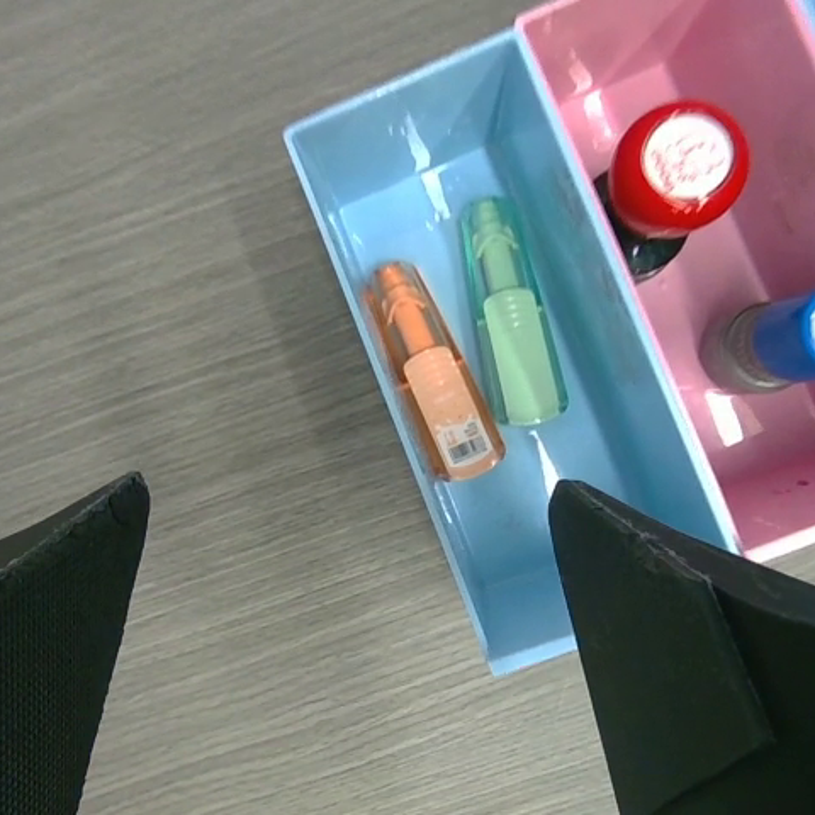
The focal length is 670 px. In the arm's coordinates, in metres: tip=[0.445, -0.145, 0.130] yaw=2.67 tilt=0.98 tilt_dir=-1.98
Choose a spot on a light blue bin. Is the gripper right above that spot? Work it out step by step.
Light blue bin: pixel (391, 162)
Going straight down, the gripper lands at: (386, 485)
Offset right in the image: about 0.003 m
Offset up in the image: about 0.117 m
Image right, in the arm's axes = (cos(yaw), sin(yaw)) = (cos(2.67), sin(2.67)) = (-0.891, 0.454)
Image up, in the arm's axes = (-sin(yaw), cos(yaw)) = (-0.454, -0.891)
Move = offset right * image right + offset up * image up = 0.003 * (-0.891, 0.454) + 0.117 * (-0.454, -0.891) = (-0.056, -0.103) m
Target = tip + move = (0.445, -0.145) + (-0.056, -0.103) = (0.389, -0.248) m
Length of the move = sqrt((-0.056)^2 + (-0.103)^2) = 0.117 m
Lined up (within 0.02 m)? 0.117 >= 0.02, so no
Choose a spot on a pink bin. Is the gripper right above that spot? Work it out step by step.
Pink bin: pixel (809, 459)
Going straight down, the gripper lands at: (386, 485)
Offset right in the image: about 0.150 m
Offset up in the image: about 0.010 m
Image right, in the arm's axes = (cos(yaw), sin(yaw)) = (cos(2.67), sin(2.67)) = (-0.891, 0.454)
Image up, in the arm's axes = (-sin(yaw), cos(yaw)) = (-0.454, -0.891)
Move = offset right * image right + offset up * image up = 0.150 * (-0.891, 0.454) + 0.010 * (-0.454, -0.891) = (-0.138, 0.059) m
Target = tip + move = (0.445, -0.145) + (-0.138, 0.059) = (0.307, -0.086) m
Length of the move = sqrt((-0.138)^2 + 0.059^2) = 0.150 m
Lined up (within 0.02 m)? 0.150 >= 0.02, so no
